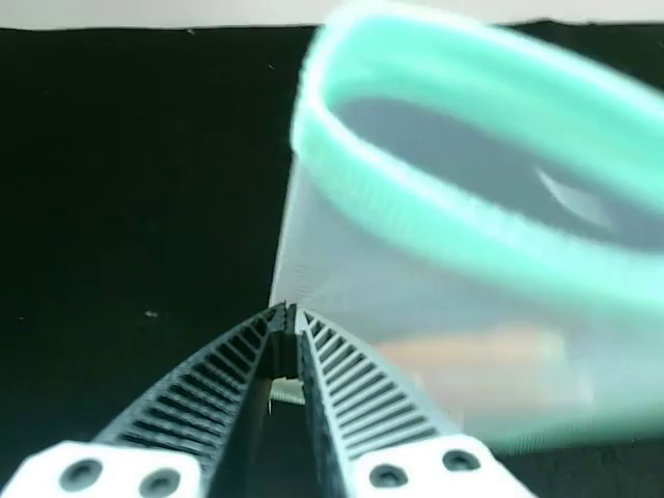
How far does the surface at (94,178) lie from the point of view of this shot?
Approx. 29.4 centimeters

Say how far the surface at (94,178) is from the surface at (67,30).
Approx. 11.8 centimeters

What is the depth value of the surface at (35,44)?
Approx. 31.9 centimeters

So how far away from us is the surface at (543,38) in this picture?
Approx. 38.0 centimeters

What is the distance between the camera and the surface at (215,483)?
Approx. 7.8 centimeters

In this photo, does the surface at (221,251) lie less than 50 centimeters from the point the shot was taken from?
Yes

